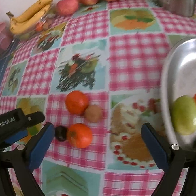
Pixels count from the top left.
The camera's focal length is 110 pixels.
* **width of the brown kiwi-like fruit at [92, 113] in scene (centimetres):** 2.6
